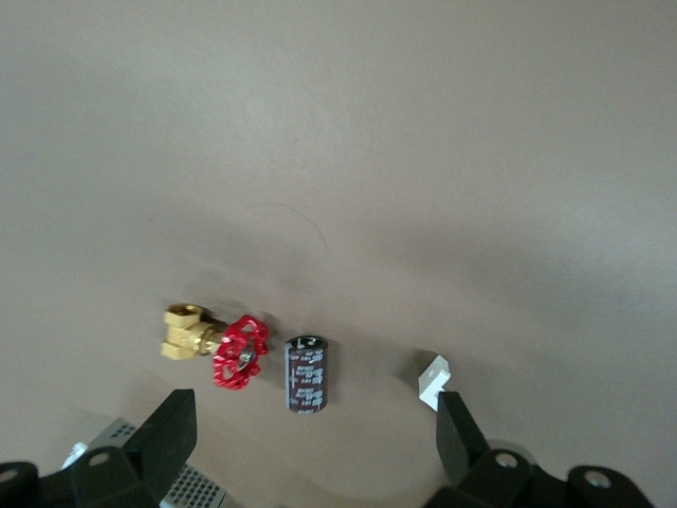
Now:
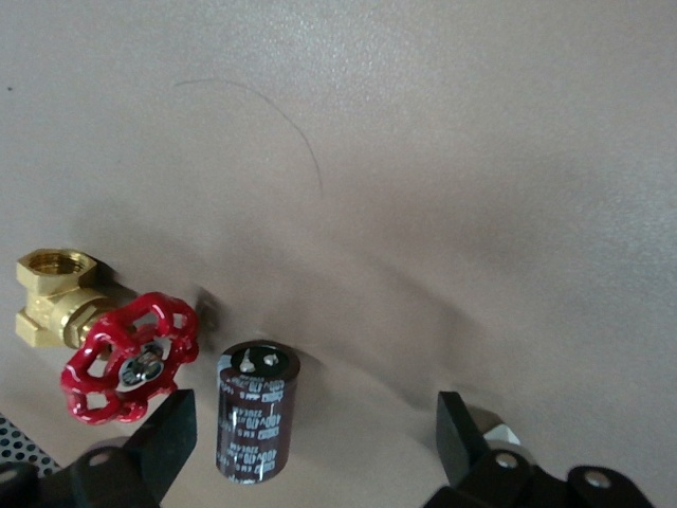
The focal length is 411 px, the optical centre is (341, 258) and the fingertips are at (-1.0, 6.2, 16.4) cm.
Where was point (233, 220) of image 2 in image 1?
[280, 272]
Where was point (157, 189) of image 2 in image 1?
[236, 262]
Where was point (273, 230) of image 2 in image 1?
[302, 273]
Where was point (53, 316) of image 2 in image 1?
[189, 338]
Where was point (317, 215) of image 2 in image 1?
[326, 262]
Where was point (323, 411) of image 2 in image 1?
[344, 370]
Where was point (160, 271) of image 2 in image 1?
[239, 307]
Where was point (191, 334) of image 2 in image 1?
[266, 337]
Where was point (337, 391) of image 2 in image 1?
[350, 356]
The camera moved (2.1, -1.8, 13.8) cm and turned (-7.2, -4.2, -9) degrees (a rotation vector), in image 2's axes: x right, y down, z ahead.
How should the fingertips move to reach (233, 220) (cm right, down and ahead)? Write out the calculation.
Same point in image 1: (280, 272)
Lens distortion: small
With the camera's turn undone = (280, 272) rotated by (7.2, 4.2, 9) degrees = (313, 213)
Shift in x = 313 - 233 = 80 px
Pixels from centre = 313 - 341 = -28 px
Depth = (focal length * move right - pixels from centre * move ahead) / shift = (411 * 2.1 - (-28) * 13.8) / 80 = (863.1 - (-386.4)) / 80 = 1249.5 / 80 = 15.6 cm
Right of the camera = (x - centre x) * depth / focal length = (233 - 341) * 15.6 / 411 = -4.1 cm
Down from the camera = (y - centre y) * depth / focal length = (220 - 258) * 15.6 / 411 = -1.4 cm
Offset = (right, down, depth) - fingertips = (-4.1, -1.4, 15.6) - (-1.0, 6.2, 16.4) = (-3.1, -7.6, -0.8) cm
Between the fingers? no
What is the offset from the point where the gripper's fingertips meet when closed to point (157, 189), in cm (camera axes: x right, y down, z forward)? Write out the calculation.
Same point in image 1: (236, 262)
Lens distortion: small
With the camera's turn undone = (236, 262) rotated by (7.2, 4.2, 9) degrees = (271, 197)
Shift in x = 271 - 157 = 114 px
Pixels from centre = 271 - 341 = -70 px
Depth = (focal length * move right - pixels from centre * move ahead) / shift = (411 * 2.1 - (-70) * 13.8) / 114 = (863.1 - (-966)) / 114 = 1829.1 / 114 = 16.0 cm
Right of the camera = (x - centre x) * depth / focal length = (157 - 341) * 16.0 / 411 = -7.2 cm
Down from the camera = (y - centre y) * depth / focal length = (189 - 258) * 16.0 / 411 = -2.7 cm
Offset = (right, down, depth) - fingertips = (-7.2, -2.7, 16.0) - (-1.0, 6.2, 16.4) = (-6.2, -8.9, -0.4) cm
Between the fingers? no
